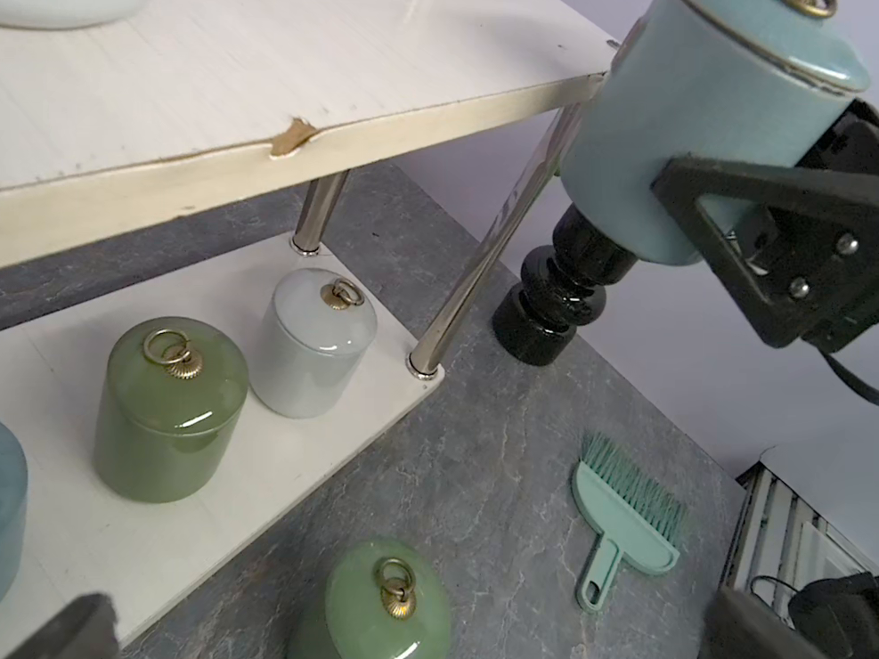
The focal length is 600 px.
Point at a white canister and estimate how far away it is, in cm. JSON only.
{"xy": [321, 318], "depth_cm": 39.2}
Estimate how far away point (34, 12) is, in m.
0.118
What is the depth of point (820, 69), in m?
0.190
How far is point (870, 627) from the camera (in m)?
0.421
